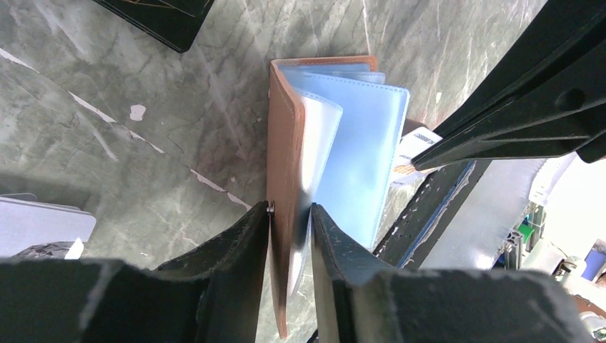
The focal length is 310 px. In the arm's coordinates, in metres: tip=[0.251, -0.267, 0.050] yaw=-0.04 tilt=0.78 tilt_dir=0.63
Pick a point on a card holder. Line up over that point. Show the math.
Card holder: at (362, 119)
Spot straight below the gripper: (247, 178)
Gap right in the picture: about 0.038 m
Gap up in the picture: about 0.040 m
Picture right, in the arm's axes = (cos(yaw), sin(yaw)) = (cos(-0.04), sin(-0.04)) = (0.999, -0.040)
Picture up, in the arm's axes = (-sin(yaw), cos(yaw)) = (0.040, 0.999)
Move = gap right * picture right + gap up * picture up = 0.038 * (0.999, -0.040) + 0.040 * (0.040, 0.999) = (0.040, 0.038) m
Target = tip + move = (0.251, -0.267) + (0.040, 0.038) = (0.291, -0.229) m
Length of the move = sqrt(0.040^2 + 0.038^2) = 0.055 m
Already lined up (within 0.02 m)? 0.055 >= 0.02, so no
